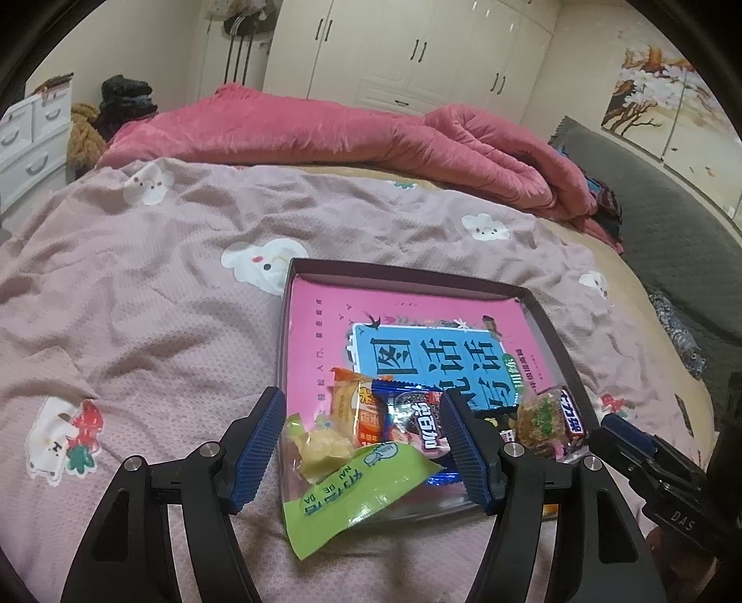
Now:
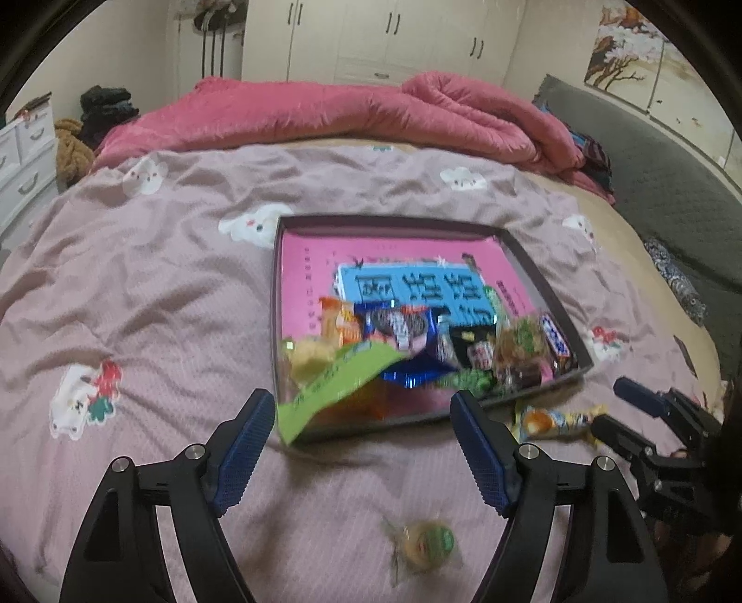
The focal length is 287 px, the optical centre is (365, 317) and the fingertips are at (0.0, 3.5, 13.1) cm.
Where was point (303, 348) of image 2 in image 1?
[318, 444]
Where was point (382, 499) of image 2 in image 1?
[387, 587]
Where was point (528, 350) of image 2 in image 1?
[546, 431]
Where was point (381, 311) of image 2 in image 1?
[405, 398]
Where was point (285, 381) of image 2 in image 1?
[290, 469]
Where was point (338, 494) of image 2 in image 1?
[343, 582]
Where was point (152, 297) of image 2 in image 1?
[140, 339]
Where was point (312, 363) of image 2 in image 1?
[327, 462]
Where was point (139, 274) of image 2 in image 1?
[128, 305]
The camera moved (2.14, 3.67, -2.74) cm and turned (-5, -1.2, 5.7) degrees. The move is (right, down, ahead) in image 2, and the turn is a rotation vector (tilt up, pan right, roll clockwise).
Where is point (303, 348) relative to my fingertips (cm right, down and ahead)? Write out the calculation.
In image 1: (318, 444)
Lens distortion: too large to triangulate
Depth ≈ 17.2 cm
Right of the camera = (x - centre x) × depth / focal length = (303 - 365) × 17.2 / 287 = -3.7 cm
Down from the camera = (y - centre y) × depth / focal length = (348 - 317) × 17.2 / 287 = 1.9 cm
Offset = (right, down, depth) - fingertips = (-3.7, 1.9, 17.2) - (0.0, 3.5, 13.1) = (-3.7, -1.6, 4.1) cm
Between the fingers? no
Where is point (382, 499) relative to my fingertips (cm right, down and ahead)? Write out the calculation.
In image 1: (387, 587)
Lens distortion: too large to triangulate
Depth ≈ 16.1 cm
Right of the camera ≈ 1.2 cm
Down from the camera ≈ 12.0 cm
Offset = (right, down, depth) - fingertips = (1.2, 12.0, 16.1) - (0.0, 3.5, 13.1) = (1.2, 8.5, 3.0) cm
Between the fingers? no
